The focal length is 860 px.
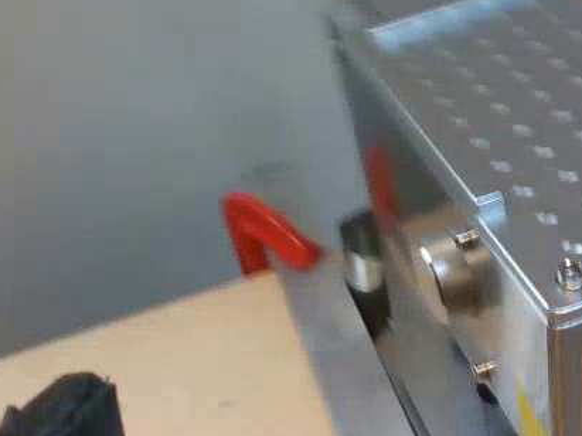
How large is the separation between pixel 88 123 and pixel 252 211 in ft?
0.912

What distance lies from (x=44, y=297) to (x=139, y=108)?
0.866ft

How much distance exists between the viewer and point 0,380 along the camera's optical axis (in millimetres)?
771

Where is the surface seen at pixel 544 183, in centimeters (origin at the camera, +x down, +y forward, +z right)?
(-1.3, 30.8, 9.2)

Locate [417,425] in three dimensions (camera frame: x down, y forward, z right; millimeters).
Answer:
(140, 571, 85)

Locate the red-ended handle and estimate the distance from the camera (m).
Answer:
(268,234), 0.743 m

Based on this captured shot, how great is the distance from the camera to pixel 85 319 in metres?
1.059

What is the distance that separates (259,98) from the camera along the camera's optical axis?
3.204 ft

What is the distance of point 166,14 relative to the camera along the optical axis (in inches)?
35.54

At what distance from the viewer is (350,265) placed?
27.08 inches

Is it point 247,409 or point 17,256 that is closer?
point 247,409

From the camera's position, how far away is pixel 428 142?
0.346 meters

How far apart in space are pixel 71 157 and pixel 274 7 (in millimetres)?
273

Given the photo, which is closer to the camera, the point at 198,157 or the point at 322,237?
the point at 322,237

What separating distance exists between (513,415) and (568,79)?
0.466 feet

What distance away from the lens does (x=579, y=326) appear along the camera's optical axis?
26.1 cm

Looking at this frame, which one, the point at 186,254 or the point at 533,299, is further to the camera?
the point at 186,254

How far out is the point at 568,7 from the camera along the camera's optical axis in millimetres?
407
